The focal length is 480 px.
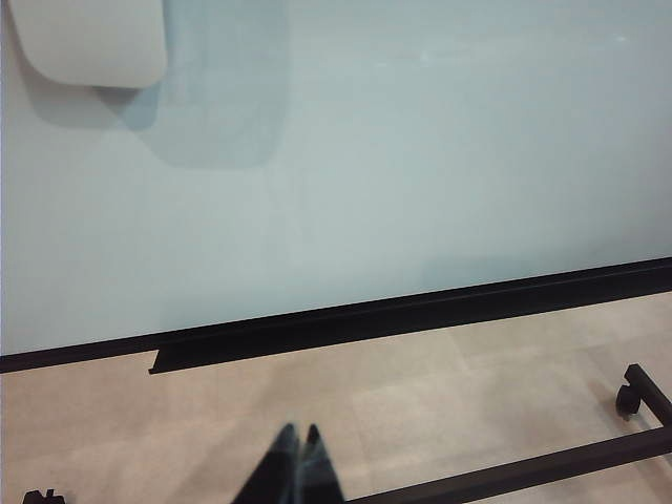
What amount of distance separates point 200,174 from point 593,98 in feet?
0.860

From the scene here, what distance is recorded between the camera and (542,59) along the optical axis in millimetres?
295

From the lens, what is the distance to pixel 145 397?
331mm

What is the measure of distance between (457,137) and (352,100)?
0.077 metres

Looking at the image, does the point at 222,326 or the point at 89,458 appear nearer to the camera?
the point at 89,458

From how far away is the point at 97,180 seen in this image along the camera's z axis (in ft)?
0.924

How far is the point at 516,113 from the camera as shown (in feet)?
1.030

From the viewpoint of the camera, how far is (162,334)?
0.365m

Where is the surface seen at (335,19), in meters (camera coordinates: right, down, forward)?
(-0.005, -0.126, 0.257)

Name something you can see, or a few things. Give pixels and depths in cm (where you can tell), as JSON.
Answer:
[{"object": "whiteboard", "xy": [420, 158], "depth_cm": 31.9}, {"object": "caster", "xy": [630, 399]}]

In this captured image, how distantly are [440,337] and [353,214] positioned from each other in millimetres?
117

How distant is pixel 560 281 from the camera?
41.3 centimetres

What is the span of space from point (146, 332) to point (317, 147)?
0.194 metres

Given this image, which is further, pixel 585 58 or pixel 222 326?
pixel 222 326

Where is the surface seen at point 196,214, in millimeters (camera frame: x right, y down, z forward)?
(-96, -25, 310)

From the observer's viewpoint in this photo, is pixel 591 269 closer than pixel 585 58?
No

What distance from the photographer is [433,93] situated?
29.4cm

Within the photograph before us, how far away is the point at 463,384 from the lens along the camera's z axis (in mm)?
328
